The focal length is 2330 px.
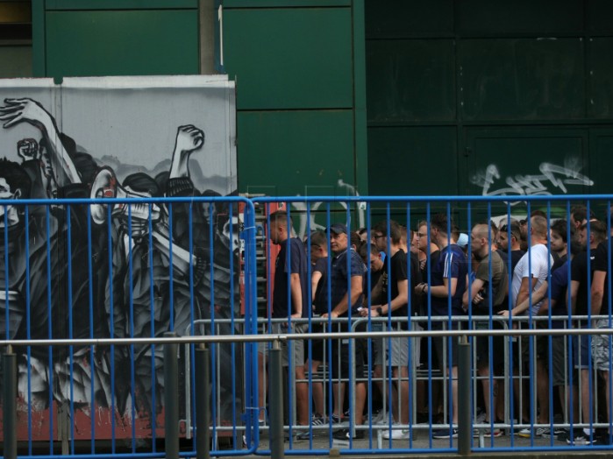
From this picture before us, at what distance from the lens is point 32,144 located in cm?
1657

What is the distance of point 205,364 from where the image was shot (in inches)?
529

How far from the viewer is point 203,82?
16.9 m

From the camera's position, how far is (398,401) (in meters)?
15.5

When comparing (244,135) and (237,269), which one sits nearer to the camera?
(237,269)

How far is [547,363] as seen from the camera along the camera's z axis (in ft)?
53.4

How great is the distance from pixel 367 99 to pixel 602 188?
3.51 meters

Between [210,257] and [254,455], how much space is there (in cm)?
140

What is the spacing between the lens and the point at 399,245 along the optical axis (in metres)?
16.8

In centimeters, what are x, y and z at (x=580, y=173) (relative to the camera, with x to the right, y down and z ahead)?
(377, -78, 3195)

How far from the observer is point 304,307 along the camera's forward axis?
1650 cm

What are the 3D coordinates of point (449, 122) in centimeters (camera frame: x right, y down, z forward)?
(194, -146, 3166)

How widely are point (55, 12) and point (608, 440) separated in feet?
44.8

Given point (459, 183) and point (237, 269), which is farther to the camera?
point (459, 183)

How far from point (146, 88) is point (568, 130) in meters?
15.7

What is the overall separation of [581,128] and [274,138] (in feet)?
18.8

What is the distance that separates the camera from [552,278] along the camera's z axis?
16050mm

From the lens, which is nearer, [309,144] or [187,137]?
[187,137]

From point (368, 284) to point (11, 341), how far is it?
261 centimetres

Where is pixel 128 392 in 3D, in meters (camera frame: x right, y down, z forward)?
(-1.18, 1.08, 15.39)

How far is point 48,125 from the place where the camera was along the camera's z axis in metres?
16.7
